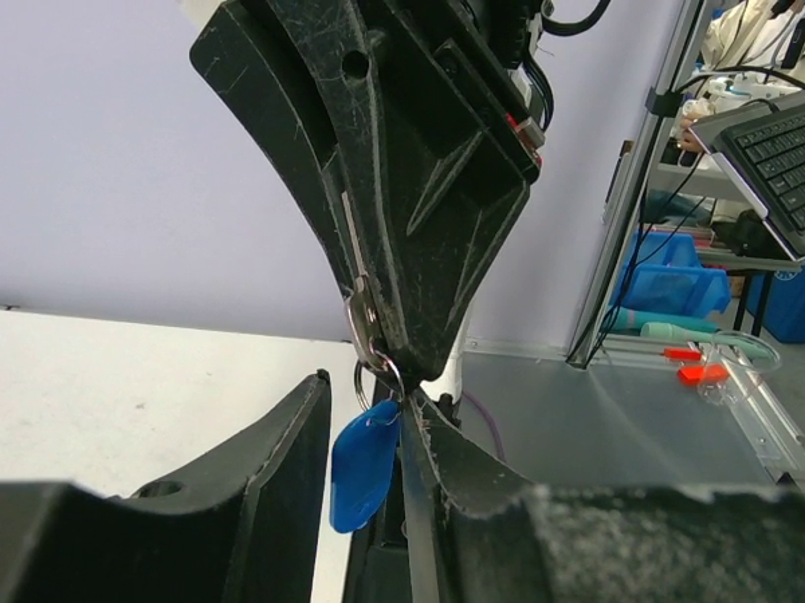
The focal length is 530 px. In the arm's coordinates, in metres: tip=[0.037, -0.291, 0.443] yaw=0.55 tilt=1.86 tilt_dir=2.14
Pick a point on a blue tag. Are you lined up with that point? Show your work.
Blue tag: pixel (362, 452)
Spot straight below the gripper: (361, 388)
Gap right in the image ≈ 0.001 m
Gap up in the image ≈ -0.023 m
Image right, in the arm's axes = (cos(yaw), sin(yaw)) = (cos(0.55), sin(0.55)) = (0.853, 0.523)
Image up, in the arm's axes = (-sin(yaw), cos(yaw)) = (-0.523, 0.853)
Move = gap right × image right + gap up × image up = 0.001 × (0.853, 0.523) + (-0.023) × (-0.523, 0.853) = (0.013, -0.019) m
New position = tip + move = (0.037, -0.291) + (0.013, -0.019) = (0.050, -0.310) m
Length of the move = √(0.013² + (-0.019)²) = 0.023 m
Lined up (within 0.02 m)? 0.023 ≥ 0.02, so no
